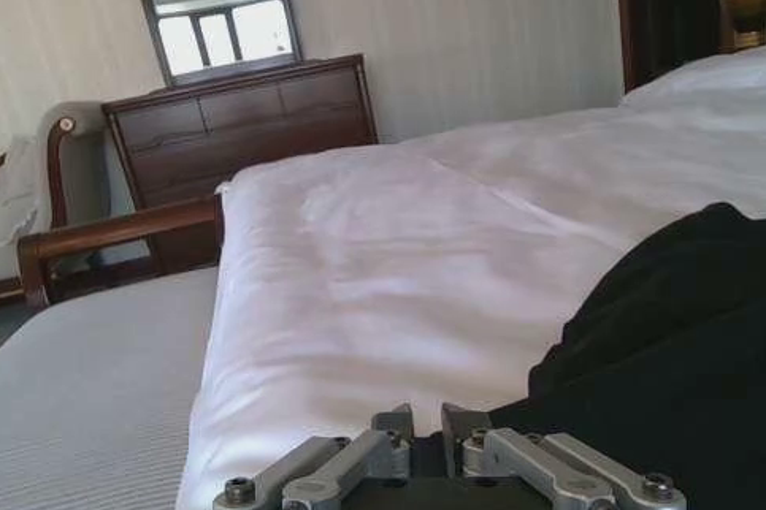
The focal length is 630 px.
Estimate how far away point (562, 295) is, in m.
0.41
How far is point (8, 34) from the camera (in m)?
2.92
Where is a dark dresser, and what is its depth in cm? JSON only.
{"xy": [186, 138], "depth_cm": 275.1}
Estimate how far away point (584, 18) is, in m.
3.46
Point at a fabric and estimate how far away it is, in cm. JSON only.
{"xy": [414, 271], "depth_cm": 51.3}
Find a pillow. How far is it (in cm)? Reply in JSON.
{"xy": [13, 216], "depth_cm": 264.0}
